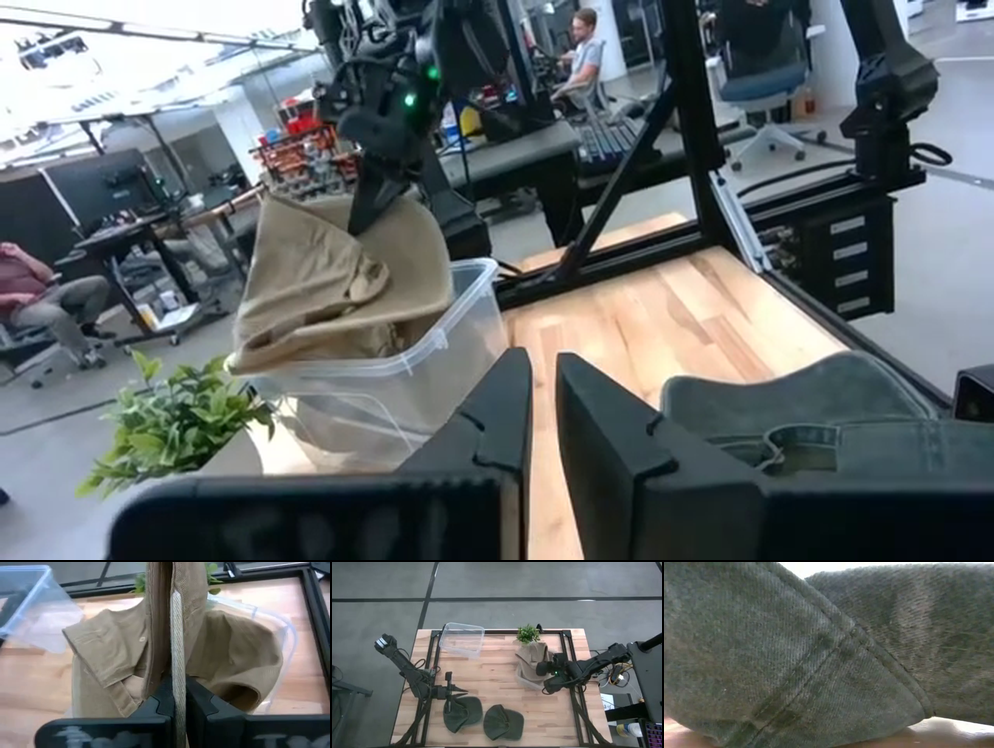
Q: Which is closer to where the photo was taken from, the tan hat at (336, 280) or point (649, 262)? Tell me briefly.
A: The tan hat at (336, 280) is nearer the lens.
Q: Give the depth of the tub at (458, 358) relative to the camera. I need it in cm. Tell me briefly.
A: The tub at (458, 358) sits about 50.1 cm away.
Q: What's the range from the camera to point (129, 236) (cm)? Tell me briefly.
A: Depth: 379.6 cm.
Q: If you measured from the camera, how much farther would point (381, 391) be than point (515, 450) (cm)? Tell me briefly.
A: Around 40.8 cm, I think.
